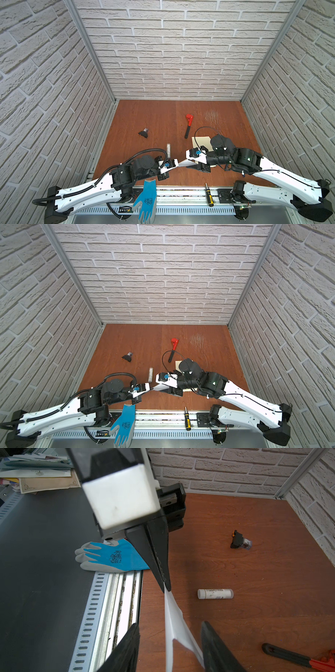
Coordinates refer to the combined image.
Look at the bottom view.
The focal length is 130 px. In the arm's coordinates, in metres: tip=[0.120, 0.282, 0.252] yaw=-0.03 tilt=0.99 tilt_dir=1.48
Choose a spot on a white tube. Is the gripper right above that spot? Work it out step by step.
White tube: at (215, 593)
Where the gripper would land: (159, 632)
Offset right in the image ≈ 0.150 m
Offset up in the image ≈ 0.087 m
Image right, in the arm's axes = (cos(yaw), sin(yaw)) = (cos(-0.03), sin(-0.03)) = (1.000, -0.030)
Image up, in the arm's axes = (-sin(yaw), cos(yaw)) = (0.030, 1.000)
Move = offset right * image right + offset up * image up = 0.150 * (1.000, -0.030) + 0.087 * (0.030, 1.000) = (0.153, 0.082) m
New position = tip + move = (0.120, 0.282) + (0.153, 0.082) = (0.273, 0.364) m
Distance to move = sqrt(0.153^2 + 0.082^2) = 0.174 m
Lined up (within 0.02 m)? 0.174 >= 0.02, so no
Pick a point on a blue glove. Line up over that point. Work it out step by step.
Blue glove: at (112, 557)
Where the gripper would land: (159, 632)
Offset right in the image ≈ -0.146 m
Offset up in the image ≈ 0.182 m
Image right, in the arm's axes = (cos(yaw), sin(yaw)) = (cos(-0.03), sin(-0.03)) = (1.000, -0.030)
Image up, in the arm's axes = (-sin(yaw), cos(yaw)) = (0.030, 1.000)
Move = offset right * image right + offset up * image up = -0.146 * (1.000, -0.030) + 0.182 * (0.030, 1.000) = (-0.141, 0.186) m
New position = tip + move = (0.120, 0.282) + (-0.141, 0.186) = (-0.021, 0.468) m
Distance to move = sqrt((-0.141)^2 + 0.186^2) = 0.233 m
Already lined up (within 0.02 m)? 0.233 >= 0.02, so no
